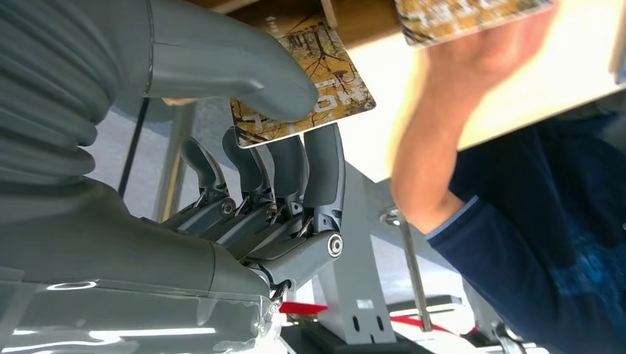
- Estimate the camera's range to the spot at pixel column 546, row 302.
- 40.8 cm
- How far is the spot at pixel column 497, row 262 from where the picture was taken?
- 41.4 cm
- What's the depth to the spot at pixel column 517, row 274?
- 41.1 cm
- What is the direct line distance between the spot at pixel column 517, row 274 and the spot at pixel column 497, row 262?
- 2.9 cm
